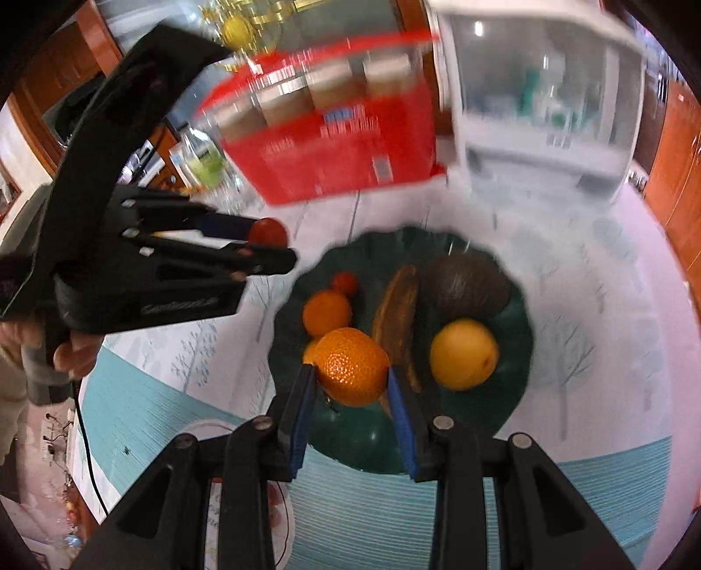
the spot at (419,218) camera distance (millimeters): 317
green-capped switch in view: No
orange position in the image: (352,366)
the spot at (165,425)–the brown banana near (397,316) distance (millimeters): 325
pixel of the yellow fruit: (463,354)
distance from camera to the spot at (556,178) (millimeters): 250
